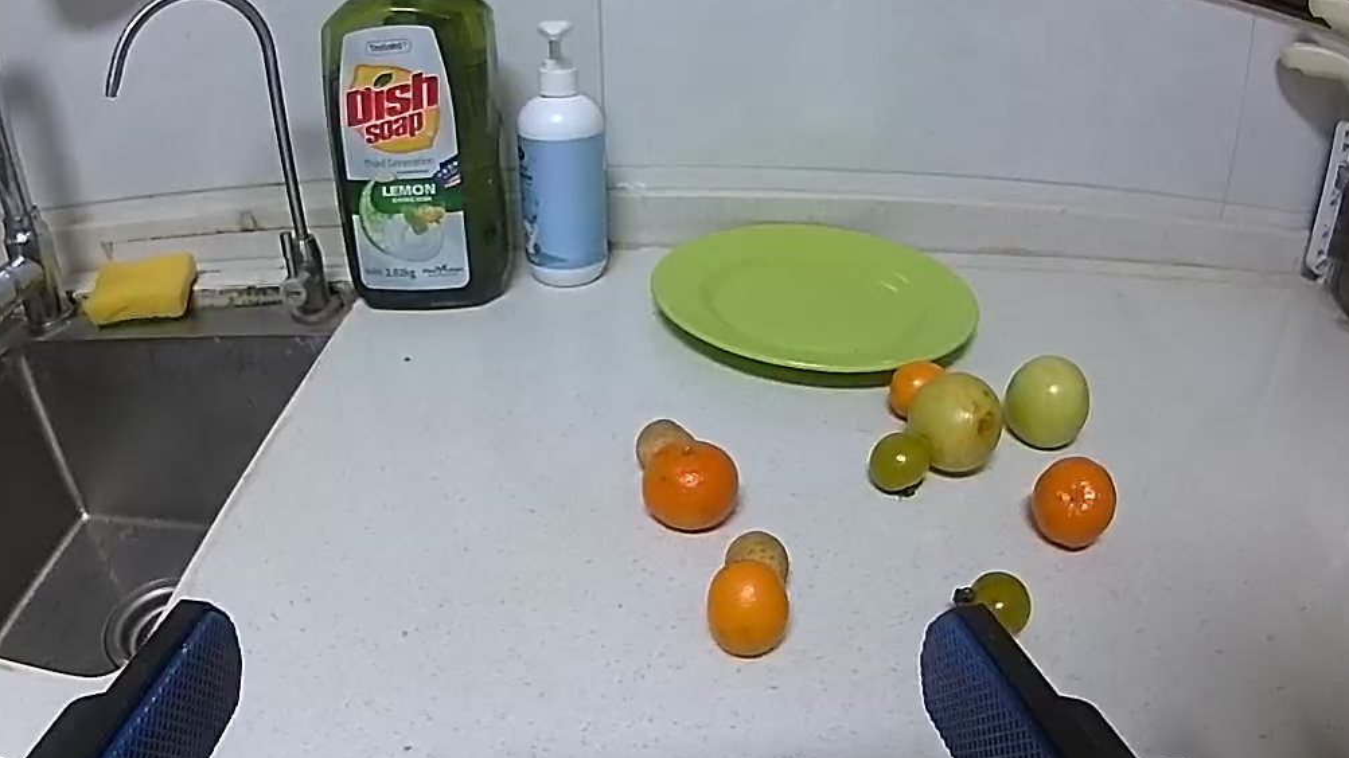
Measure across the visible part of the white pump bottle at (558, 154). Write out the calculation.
Physical size: about 6.1 cm
Opposite edges: (517, 156), (606, 152)
Apparent size = sqrt((606 - 517)^2 + (156 - 152)^2) = 89 px
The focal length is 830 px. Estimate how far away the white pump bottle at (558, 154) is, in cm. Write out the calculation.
Distance = focal length * physical size / apparent size = 830 * 6.1 / 89 = 56.9 cm
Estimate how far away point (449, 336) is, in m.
0.538
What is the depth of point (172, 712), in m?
0.085
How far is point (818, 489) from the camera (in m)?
0.387
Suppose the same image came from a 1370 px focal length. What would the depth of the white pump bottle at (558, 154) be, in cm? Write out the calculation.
Distance = focal length * physical size / apparent size = 1370 * 6.1 / 89 = 93.9 cm
